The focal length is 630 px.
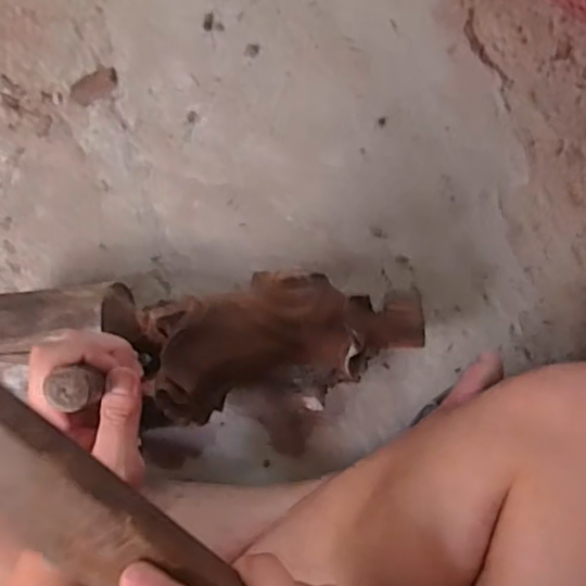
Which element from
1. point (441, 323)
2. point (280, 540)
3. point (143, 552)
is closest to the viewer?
point (143, 552)

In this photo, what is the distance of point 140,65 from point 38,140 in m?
0.11

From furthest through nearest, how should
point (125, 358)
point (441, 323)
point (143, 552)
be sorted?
point (441, 323), point (125, 358), point (143, 552)

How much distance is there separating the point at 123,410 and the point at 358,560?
171mm

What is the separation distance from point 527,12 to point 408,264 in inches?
9.08

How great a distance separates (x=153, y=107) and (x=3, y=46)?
0.13 meters

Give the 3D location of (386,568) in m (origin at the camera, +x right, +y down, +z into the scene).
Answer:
(0.058, 0.168, 0.356)

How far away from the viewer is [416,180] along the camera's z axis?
22.14 inches

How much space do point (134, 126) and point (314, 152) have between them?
0.15 meters

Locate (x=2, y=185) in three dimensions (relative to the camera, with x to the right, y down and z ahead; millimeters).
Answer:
(-245, -85, 590)

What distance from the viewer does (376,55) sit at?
56.6 cm

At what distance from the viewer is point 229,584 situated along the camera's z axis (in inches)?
11.54

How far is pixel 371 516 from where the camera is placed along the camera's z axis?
386 millimetres

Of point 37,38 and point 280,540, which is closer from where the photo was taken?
point 280,540

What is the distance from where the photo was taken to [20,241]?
0.59 m

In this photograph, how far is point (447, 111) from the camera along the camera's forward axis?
1.842ft

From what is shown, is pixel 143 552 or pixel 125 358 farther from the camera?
pixel 125 358

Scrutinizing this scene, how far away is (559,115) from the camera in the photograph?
564mm

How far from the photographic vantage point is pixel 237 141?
0.57 metres

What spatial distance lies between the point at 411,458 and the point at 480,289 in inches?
8.67

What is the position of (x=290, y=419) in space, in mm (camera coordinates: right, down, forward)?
(-1, 115, 551)

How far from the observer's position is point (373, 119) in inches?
22.16
